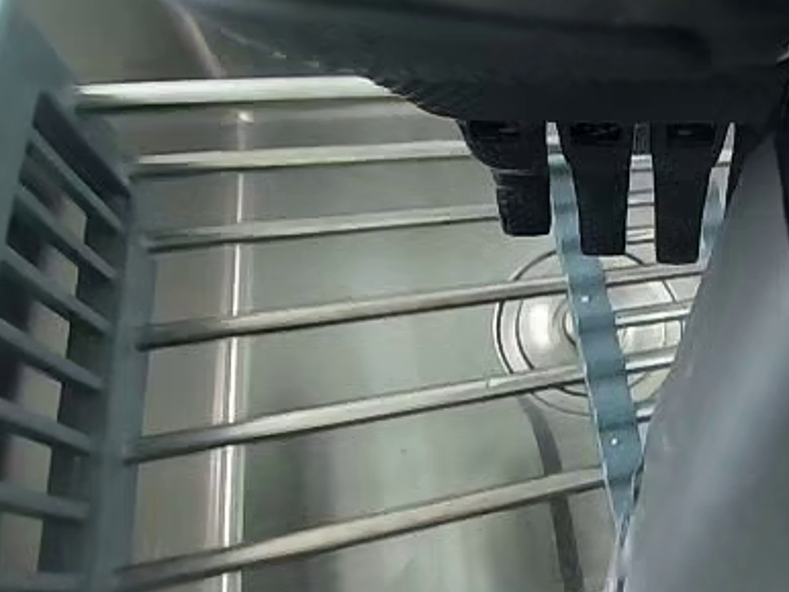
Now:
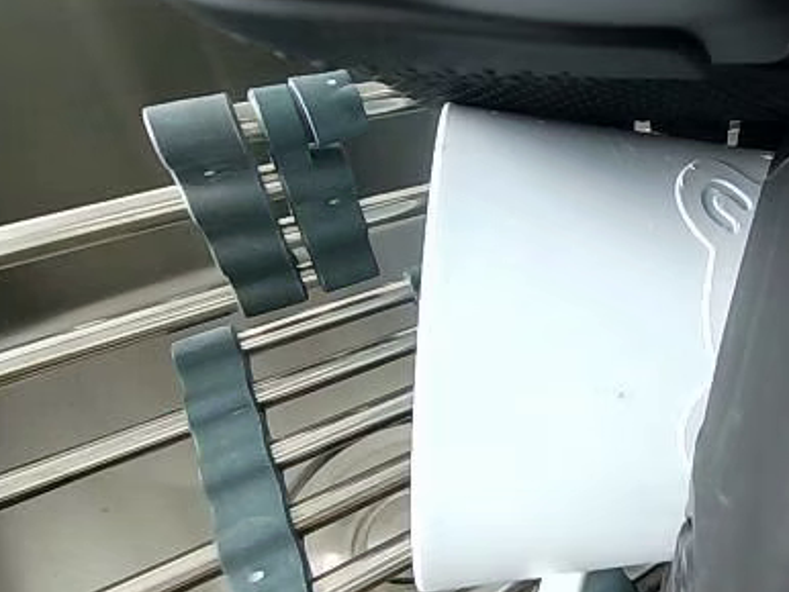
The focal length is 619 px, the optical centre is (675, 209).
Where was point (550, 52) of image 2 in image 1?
on the gripper
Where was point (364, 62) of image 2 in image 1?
on the gripper
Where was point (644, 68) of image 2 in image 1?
on the gripper
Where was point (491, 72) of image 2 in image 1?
on the gripper
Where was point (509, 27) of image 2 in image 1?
on the gripper
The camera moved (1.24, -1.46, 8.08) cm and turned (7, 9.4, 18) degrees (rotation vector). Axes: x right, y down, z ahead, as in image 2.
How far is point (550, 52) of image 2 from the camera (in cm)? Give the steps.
In image 1: it moves with the camera, so can't triangulate
Depth by eye: about 6.5 cm
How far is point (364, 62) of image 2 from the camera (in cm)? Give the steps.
In image 1: it moves with the camera, so can't triangulate
Depth by eye: about 6.9 cm
